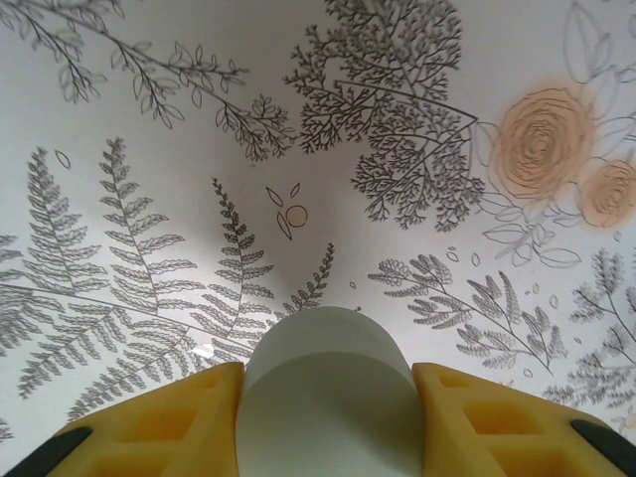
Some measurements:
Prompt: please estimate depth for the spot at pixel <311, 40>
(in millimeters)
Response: 109 millimeters.

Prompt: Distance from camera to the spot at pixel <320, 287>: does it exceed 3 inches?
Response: Yep.

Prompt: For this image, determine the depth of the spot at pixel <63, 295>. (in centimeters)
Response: 11.9 centimeters.

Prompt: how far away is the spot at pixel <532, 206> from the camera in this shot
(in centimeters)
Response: 14.5 centimeters.

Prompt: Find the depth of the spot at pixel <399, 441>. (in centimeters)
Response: 7.7 centimeters.

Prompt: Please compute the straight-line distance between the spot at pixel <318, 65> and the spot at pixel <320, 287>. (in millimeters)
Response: 72 millimeters.

